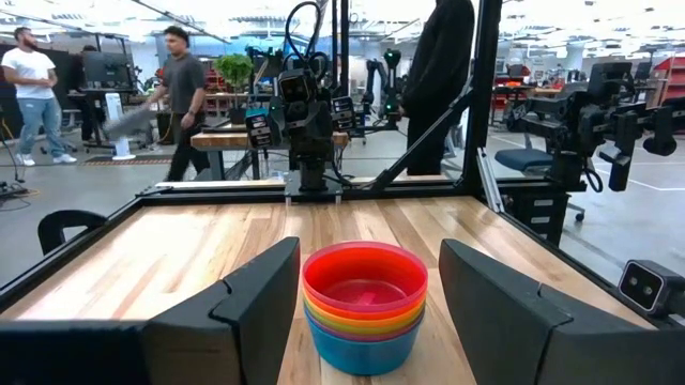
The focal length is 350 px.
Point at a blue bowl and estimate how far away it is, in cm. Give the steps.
Pixel: (365, 358)
Edges: (313, 340), (412, 345)
Apparent size = √((412 - 313)² + (345 - 340)²) = 99 px
Physical size ≈ 9.2 cm
Distance from the camera = focal length × physical size / apparent size = 350 × 9.2 / 99 = 32.5 cm
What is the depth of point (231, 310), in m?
0.063
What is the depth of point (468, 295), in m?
0.087
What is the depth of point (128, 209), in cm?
69.0
